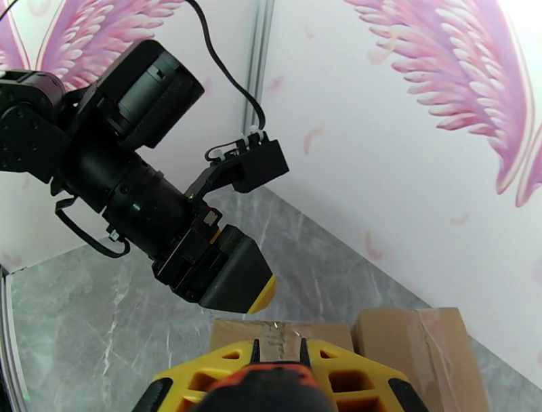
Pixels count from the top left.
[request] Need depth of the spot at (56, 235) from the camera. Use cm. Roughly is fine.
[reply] 43
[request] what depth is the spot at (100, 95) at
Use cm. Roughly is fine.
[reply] 15
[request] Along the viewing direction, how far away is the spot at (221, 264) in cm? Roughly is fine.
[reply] 19
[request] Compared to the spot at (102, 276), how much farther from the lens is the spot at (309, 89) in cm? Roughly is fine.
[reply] 13
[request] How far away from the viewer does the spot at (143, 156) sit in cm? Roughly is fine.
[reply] 58
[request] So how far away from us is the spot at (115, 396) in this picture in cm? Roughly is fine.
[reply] 27
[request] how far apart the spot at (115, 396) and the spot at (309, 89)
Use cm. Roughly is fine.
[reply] 66
